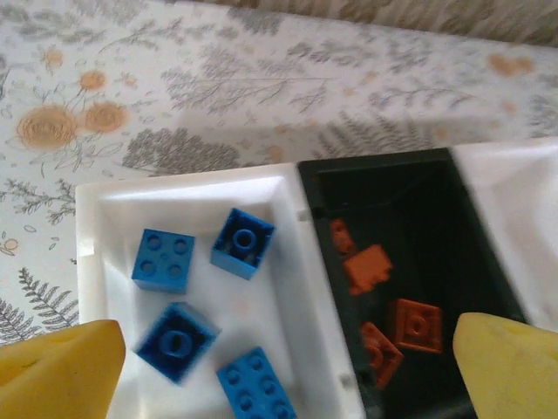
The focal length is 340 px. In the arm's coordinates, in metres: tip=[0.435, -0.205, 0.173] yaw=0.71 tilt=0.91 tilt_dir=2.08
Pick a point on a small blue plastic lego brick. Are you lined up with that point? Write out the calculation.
Small blue plastic lego brick: at (255, 392)
Where the gripper would land if lowered straight down: (231, 352)
Error right in the picture ≈ 0.013 m
Error up in the picture ≈ -0.023 m
Picture right, in the arm's axes = (cos(yaw), sin(yaw)) = (cos(0.71), sin(0.71)) = (0.758, 0.652)
Picture up, in the arm's axes = (-sin(yaw), cos(yaw)) = (-0.652, 0.758)
Move = error right × picture right + error up × picture up = 0.013 × (0.758, 0.652) + (-0.023) × (-0.652, 0.758) = (0.025, -0.009) m
New position = tip + move = (0.435, -0.205) + (0.025, -0.009) = (0.460, -0.214) m
Length of the move = √(0.025² + (-0.009)²) = 0.027 m
Lined up (within 0.02 m)? 0.027 ≥ 0.02, so no
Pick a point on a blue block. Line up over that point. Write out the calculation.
Blue block: at (161, 266)
Where the gripper would land if lowered straight down: (231, 352)
Error right in the picture ≈ -0.047 m
Error up in the picture ≈ 0.046 m
Picture right, in the arm's axes = (cos(yaw), sin(yaw)) = (cos(0.71), sin(0.71)) = (0.758, 0.652)
Picture up, in the arm's axes = (-sin(yaw), cos(yaw)) = (-0.652, 0.758)
Move = error right × picture right + error up × picture up = -0.047 × (0.758, 0.652) + 0.046 × (-0.652, 0.758) = (-0.066, 0.004) m
New position = tip + move = (0.435, -0.205) + (-0.066, 0.004) = (0.369, -0.201) m
Length of the move = √((-0.066)² + 0.004²) = 0.066 m
Lined up already (within 0.02 m)? 0.066 ≥ 0.02, so no
